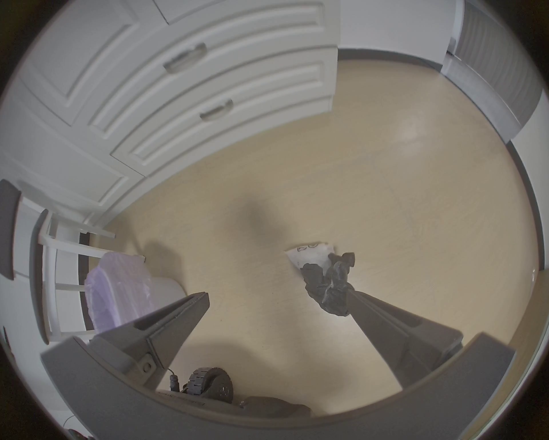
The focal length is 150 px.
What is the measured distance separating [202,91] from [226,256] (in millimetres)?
462

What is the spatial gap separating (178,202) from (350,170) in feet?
1.97

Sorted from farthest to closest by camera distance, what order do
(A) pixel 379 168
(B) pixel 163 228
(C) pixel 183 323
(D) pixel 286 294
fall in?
1. (B) pixel 163 228
2. (A) pixel 379 168
3. (D) pixel 286 294
4. (C) pixel 183 323

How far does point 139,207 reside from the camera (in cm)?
53.6

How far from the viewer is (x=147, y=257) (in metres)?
0.46

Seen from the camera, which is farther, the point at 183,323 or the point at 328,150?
the point at 328,150

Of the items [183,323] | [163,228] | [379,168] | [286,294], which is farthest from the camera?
[163,228]

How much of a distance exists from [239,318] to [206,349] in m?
0.17

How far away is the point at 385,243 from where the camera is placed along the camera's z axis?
0.34 metres

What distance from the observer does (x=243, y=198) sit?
443 millimetres

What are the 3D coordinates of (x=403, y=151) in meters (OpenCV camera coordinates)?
(0.461, -0.248, 0.397)

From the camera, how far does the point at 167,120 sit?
0.32m

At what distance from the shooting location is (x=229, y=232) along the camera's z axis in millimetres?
420

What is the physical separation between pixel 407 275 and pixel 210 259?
55.9 centimetres

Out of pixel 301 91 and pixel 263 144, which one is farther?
pixel 263 144

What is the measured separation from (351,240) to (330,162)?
0.24m

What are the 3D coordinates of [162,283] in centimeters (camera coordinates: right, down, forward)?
(-31.8, 17.7, 33.8)

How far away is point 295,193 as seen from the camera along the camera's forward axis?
0.42 meters

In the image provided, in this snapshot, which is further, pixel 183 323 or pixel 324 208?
pixel 324 208

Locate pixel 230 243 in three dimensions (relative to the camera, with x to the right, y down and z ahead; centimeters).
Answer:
(-12.7, 6.6, 41.0)

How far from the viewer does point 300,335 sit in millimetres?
312

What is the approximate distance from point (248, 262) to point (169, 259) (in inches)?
11.81

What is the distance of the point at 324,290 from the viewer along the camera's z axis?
19.8 cm
